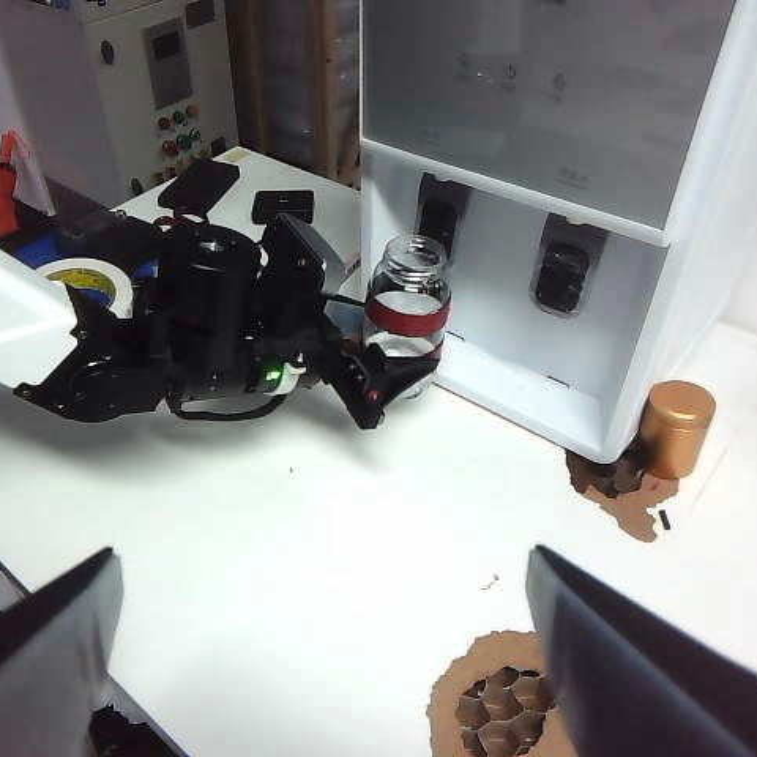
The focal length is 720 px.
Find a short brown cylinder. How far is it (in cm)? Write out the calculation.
Location: (677, 417)
Endpoints: (657, 477), (688, 382)
Apparent size = √((688 - 657)² + (477 - 382)²) = 100 px
Actual size ≈ 7.8 cm
Depth = focal length · actual size / apparent size = 720 · 7.8 / 100 = 56.2 cm
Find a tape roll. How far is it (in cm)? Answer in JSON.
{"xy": [100, 279], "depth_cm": 73.6}
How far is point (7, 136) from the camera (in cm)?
217.5
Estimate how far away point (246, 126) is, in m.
2.45
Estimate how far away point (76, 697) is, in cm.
9.1
